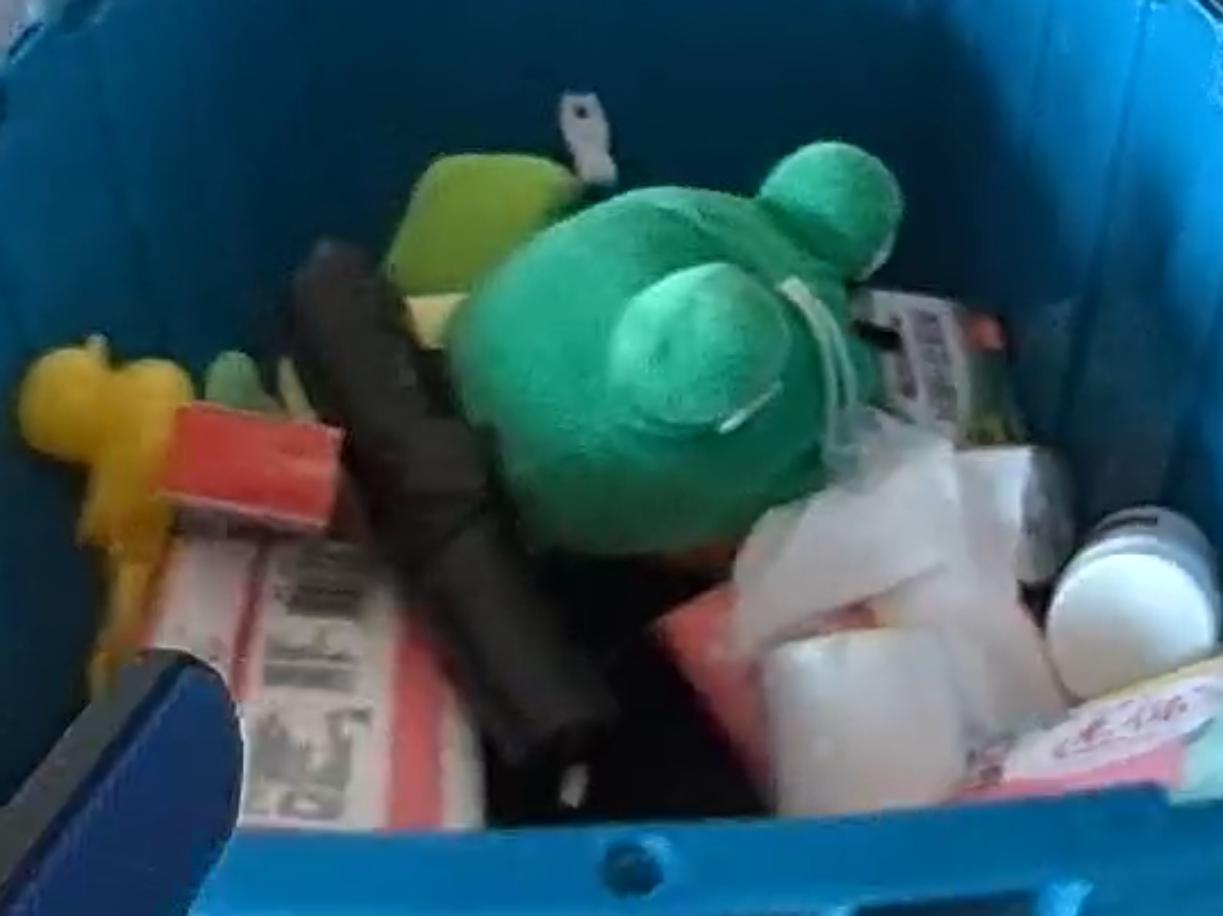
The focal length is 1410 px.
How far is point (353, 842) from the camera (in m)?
0.18
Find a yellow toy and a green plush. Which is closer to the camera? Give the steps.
Yellow toy: at (94, 407), depth ≈ 34.7 cm
Green plush: at (662, 355), depth ≈ 30.9 cm
Depths: 30.9 < 34.7
Closer: green plush
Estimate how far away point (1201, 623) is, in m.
0.33
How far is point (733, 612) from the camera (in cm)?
32.8
